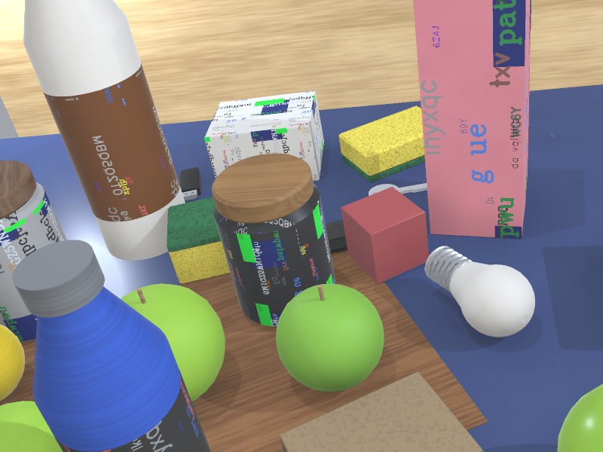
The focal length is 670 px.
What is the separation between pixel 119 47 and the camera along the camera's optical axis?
1.576ft

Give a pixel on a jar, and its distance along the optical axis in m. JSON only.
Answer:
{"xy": [271, 232], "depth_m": 0.412}

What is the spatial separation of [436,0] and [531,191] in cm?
20.2

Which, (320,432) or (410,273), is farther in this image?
(410,273)

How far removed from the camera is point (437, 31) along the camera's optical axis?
429 mm

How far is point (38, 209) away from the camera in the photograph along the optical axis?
1.516 ft

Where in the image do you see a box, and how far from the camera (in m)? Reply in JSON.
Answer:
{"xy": [267, 130], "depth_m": 0.596}

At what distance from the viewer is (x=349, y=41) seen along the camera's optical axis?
0.872 meters

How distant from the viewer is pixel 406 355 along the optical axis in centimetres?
42.3

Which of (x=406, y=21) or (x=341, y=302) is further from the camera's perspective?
(x=406, y=21)

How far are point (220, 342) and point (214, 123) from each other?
0.280 metres

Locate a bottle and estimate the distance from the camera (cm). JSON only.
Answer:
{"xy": [101, 361], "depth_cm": 25.2}

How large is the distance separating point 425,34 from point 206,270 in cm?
23.6

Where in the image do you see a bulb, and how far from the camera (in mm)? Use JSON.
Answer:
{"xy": [484, 291], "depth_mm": 401}

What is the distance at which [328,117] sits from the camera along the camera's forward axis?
2.394 feet

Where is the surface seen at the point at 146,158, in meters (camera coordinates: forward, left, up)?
(0.523, 0.121, 0.053)

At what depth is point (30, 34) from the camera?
1.531 ft

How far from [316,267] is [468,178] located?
0.438ft

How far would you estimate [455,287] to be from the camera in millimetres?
426

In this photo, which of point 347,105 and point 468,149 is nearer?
point 468,149

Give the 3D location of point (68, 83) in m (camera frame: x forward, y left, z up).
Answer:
(0.475, 0.165, 0.101)
